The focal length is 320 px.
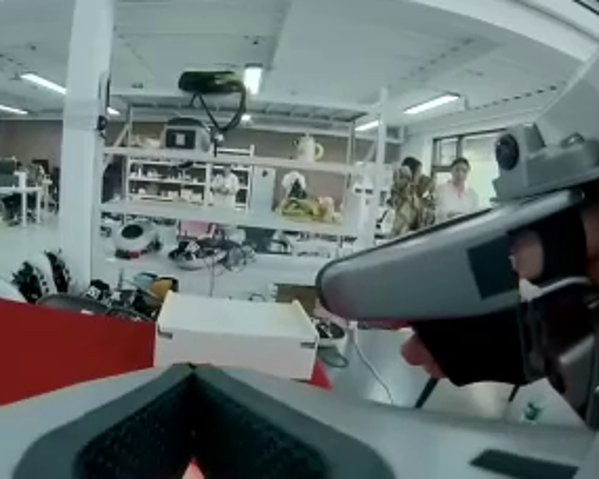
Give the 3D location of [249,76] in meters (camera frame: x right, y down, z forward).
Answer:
(-0.519, -1.966, 3.531)

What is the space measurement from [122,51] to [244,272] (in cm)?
334.6

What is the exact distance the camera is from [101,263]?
206.4cm

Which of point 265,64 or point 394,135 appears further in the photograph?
point 394,135

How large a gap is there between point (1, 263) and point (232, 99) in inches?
123.44

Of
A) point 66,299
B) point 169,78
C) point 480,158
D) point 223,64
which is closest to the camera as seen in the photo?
point 66,299

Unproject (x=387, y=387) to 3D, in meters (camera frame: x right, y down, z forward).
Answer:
(0.532, 0.837, 1.827)

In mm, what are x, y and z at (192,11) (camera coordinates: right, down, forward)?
(-891, -2208, 2482)

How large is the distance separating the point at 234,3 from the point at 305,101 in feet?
4.54

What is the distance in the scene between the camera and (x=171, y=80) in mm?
4584

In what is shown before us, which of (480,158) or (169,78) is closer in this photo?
(169,78)

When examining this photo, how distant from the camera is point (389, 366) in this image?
2.05 metres

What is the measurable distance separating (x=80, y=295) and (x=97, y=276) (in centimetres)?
32.1

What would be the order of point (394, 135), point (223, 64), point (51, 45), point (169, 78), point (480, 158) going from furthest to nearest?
point (394, 135) > point (480, 158) > point (169, 78) > point (223, 64) > point (51, 45)

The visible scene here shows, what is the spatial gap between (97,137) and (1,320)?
71.58 inches

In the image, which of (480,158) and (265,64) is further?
(480,158)

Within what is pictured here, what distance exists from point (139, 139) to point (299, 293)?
5.886 ft

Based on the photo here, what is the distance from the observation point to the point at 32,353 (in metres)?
0.37

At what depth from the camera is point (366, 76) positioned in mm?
4341

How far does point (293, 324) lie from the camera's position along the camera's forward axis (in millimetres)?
517

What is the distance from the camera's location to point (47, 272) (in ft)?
5.03

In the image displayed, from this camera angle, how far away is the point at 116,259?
6.817 ft

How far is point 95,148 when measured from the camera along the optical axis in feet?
5.86
